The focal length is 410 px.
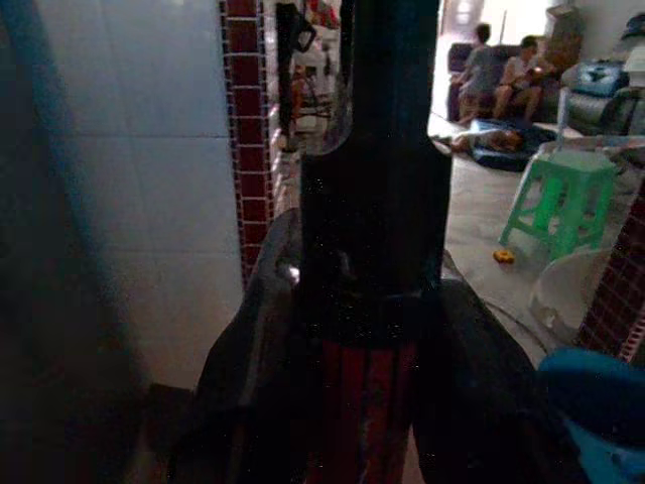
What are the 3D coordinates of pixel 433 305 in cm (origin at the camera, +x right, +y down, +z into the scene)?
(1.7, 1.0, 6.6)

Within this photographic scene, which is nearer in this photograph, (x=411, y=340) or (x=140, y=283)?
(x=411, y=340)

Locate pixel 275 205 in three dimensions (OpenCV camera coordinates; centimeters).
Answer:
(-9.4, -6.5, 77.7)

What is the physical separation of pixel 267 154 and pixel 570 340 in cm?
110.6

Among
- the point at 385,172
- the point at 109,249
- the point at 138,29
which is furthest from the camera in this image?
the point at 109,249

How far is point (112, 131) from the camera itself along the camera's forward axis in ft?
2.307

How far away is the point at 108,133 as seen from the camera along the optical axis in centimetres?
70.4

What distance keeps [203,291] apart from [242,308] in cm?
82.4

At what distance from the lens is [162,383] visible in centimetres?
96.9

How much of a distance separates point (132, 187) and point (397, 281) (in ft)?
2.574

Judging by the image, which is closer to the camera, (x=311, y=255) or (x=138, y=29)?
(x=311, y=255)

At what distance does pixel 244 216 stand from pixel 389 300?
0.724m

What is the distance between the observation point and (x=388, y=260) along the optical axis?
61 mm

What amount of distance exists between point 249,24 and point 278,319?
0.657 meters

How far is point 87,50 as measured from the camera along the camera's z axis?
64.2 cm

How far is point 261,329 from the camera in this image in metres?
0.061

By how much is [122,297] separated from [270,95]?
1.724 ft

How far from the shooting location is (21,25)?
0.627m

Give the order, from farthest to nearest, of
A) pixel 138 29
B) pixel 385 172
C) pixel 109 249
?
1. pixel 109 249
2. pixel 138 29
3. pixel 385 172

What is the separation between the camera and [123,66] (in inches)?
25.62

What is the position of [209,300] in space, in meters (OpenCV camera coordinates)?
(-0.245, 0.129, 0.861)

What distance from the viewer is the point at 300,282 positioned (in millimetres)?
68
